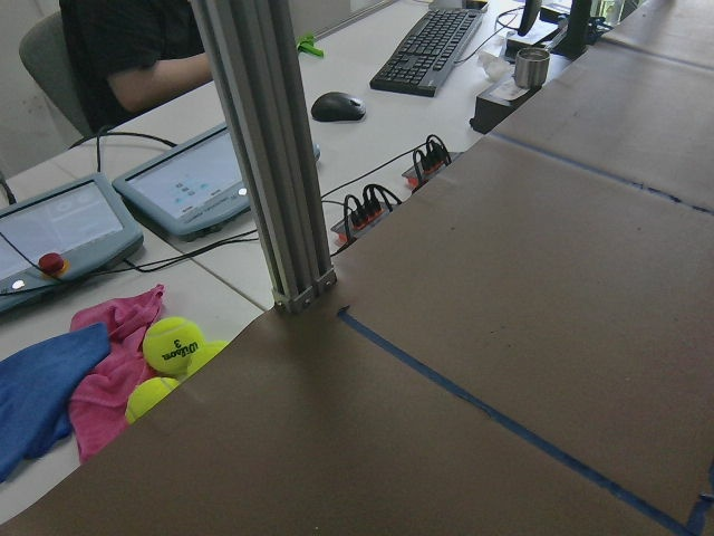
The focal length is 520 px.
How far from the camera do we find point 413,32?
1332 millimetres

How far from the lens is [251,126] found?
0.405 meters

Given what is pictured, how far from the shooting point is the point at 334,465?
43.1 centimetres

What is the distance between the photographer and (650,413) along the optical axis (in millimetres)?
449

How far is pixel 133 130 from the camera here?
106.3cm

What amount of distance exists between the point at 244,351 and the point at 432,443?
0.674 ft

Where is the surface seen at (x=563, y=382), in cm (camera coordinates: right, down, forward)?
(19.0, 10.2, 47.7)

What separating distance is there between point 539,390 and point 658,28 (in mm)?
976

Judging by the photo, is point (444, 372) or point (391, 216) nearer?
point (444, 372)

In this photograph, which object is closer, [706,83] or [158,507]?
[158,507]

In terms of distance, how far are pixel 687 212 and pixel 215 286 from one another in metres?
0.619

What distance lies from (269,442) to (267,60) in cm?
31.1

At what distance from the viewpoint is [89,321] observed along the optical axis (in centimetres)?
67.1

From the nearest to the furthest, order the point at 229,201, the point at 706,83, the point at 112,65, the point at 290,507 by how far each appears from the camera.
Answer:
the point at 290,507
the point at 229,201
the point at 706,83
the point at 112,65

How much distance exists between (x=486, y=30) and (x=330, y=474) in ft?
4.161

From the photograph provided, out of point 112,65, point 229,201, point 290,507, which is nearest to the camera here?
point 290,507

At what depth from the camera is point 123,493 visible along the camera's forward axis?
0.423 metres

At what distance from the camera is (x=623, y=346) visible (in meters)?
0.501

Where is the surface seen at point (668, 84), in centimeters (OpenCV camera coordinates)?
(53.6, -32.2, 89.0)

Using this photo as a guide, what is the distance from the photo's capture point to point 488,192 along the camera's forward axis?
695mm

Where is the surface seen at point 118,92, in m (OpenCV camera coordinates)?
(-0.533, -0.400, 1.158)

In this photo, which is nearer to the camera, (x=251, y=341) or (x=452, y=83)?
(x=251, y=341)

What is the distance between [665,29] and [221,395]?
3.742 ft
